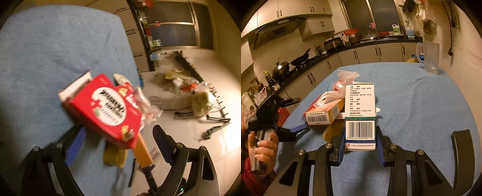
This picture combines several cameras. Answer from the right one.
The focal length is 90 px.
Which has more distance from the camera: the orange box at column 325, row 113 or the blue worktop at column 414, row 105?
The blue worktop.
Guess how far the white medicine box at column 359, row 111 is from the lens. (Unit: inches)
Approx. 4.0 in.
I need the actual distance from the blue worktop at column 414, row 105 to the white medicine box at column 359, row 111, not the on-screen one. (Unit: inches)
Approx. 7.5 in.
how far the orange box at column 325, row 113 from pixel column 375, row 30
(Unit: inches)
Approx. 77.5 in.
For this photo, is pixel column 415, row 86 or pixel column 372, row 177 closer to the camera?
Pixel column 372, row 177.
